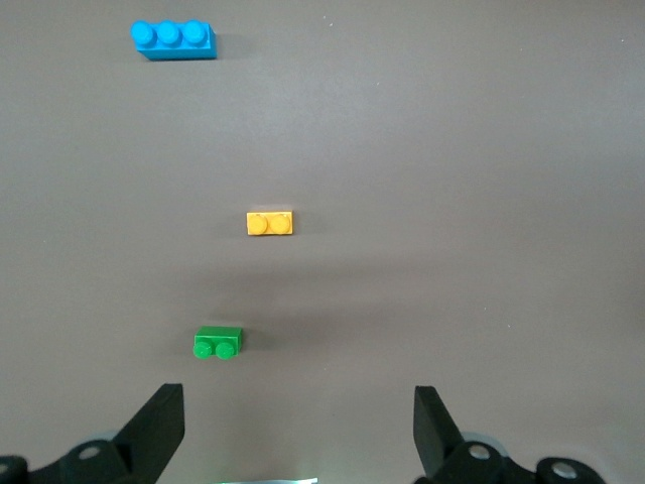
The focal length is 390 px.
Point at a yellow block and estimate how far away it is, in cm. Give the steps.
Location: (260, 222)
Endpoints: (247, 223), (291, 223)
Apparent size = 291 − 247 = 44 px
Actual size ≈ 6.1 cm
Distance = focal length × actual size / apparent size = 390 × 6.1 / 44 = 54.1 cm
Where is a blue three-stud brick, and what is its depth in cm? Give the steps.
Location: (166, 40)
Endpoints: (134, 40), (215, 40)
Apparent size = 215 − 134 = 81 px
Actual size ≈ 9.8 cm
Distance = focal length × actual size / apparent size = 390 × 9.8 / 81 = 47.2 cm
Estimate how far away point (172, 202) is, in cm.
57.1
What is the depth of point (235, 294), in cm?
60.2
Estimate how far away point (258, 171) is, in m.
0.571
